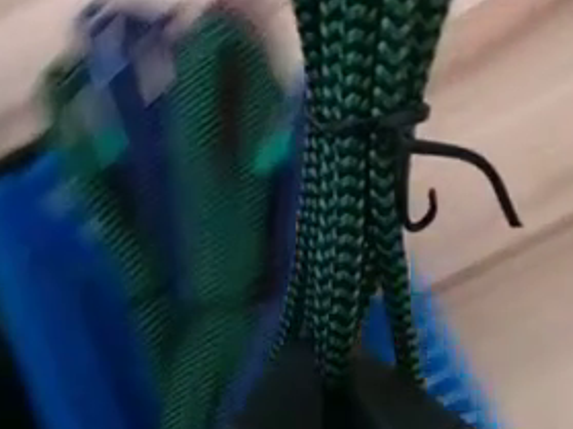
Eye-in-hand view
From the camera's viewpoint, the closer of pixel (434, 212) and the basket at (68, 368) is the basket at (68, 368).
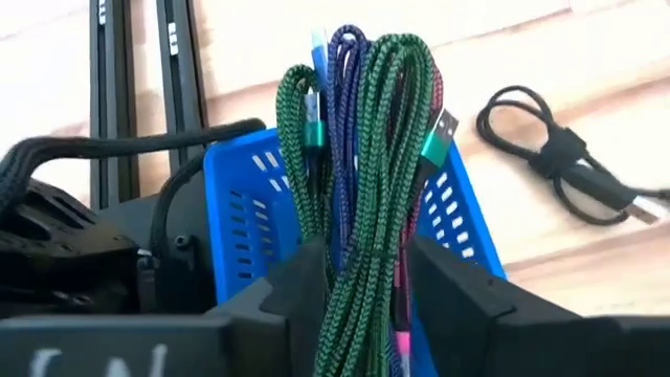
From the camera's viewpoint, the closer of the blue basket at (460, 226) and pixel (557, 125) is the blue basket at (460, 226).
